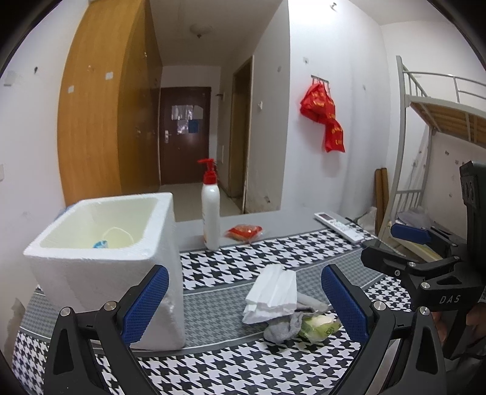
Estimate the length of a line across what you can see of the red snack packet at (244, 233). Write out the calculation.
Physical size ≈ 8.6 cm
Edges: (225, 232), (260, 234)
Apparent size = √((260 − 225)² + (234 − 232)²) = 35 px
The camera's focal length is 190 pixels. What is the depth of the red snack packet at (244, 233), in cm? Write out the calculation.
Distance = focal length × physical size / apparent size = 190 × 8.6 / 35 = 46.7 cm
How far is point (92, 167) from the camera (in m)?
1.02
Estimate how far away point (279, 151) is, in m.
1.47
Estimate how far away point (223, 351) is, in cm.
19.4
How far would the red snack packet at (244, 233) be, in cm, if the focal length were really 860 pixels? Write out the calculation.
Distance = focal length × physical size / apparent size = 860 × 8.6 / 35 = 211.3 cm
